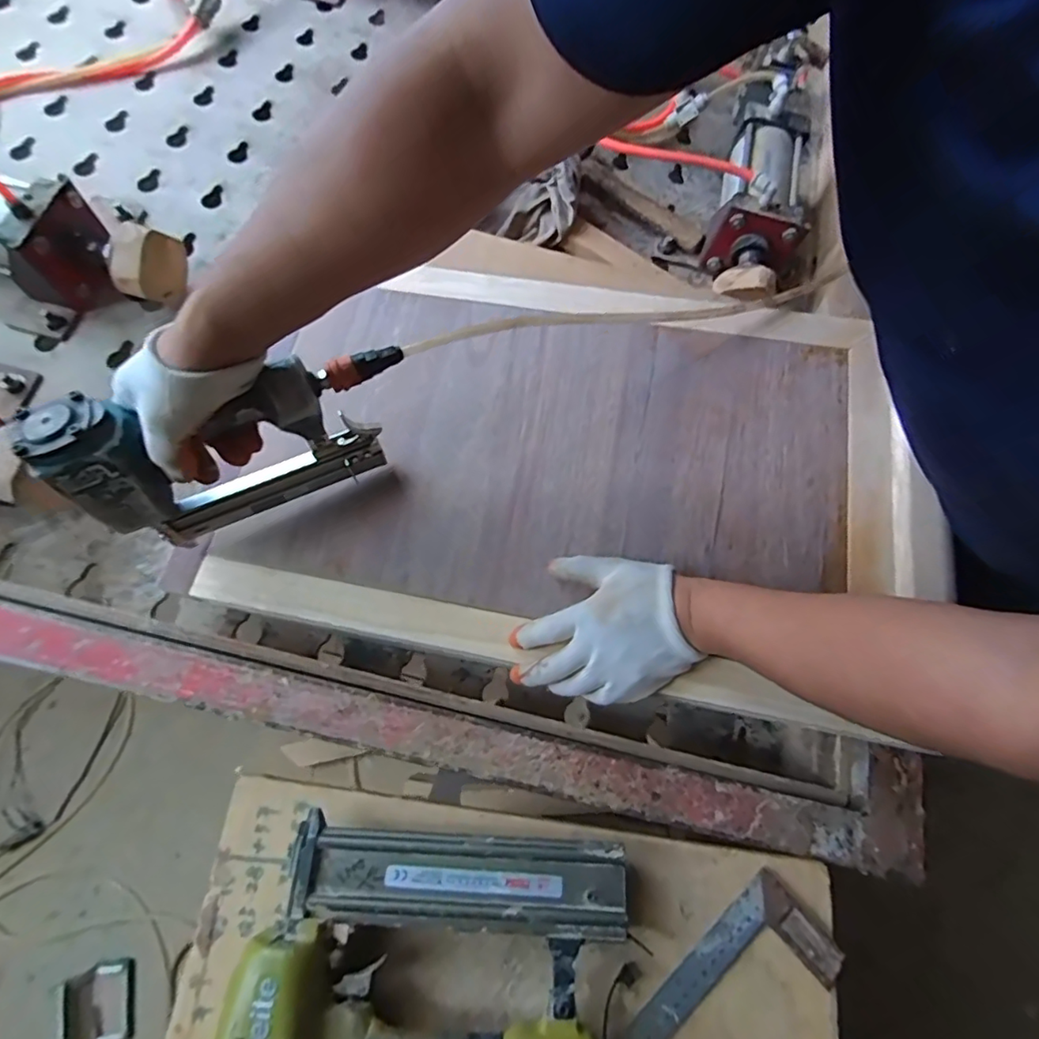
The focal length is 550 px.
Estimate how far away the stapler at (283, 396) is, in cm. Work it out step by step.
Endpoints: (44, 483), (380, 429)
Real span: about 28.1 cm
Span in pixels = sqrt((380 - 44)^2 + (483 - 429)^2) = 340 px
Distance from the camera = focal length * real span / span in pixels = 550 * 28.1 / 340 = 45.5 cm
